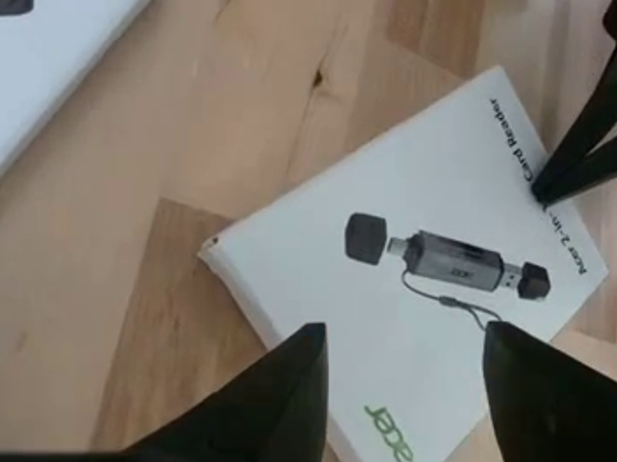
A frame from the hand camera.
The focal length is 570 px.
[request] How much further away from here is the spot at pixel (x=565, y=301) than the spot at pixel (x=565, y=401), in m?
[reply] 0.126 meters
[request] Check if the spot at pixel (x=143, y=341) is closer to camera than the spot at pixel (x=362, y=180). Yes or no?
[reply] Yes
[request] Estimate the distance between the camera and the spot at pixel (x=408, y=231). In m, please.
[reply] 0.167 meters
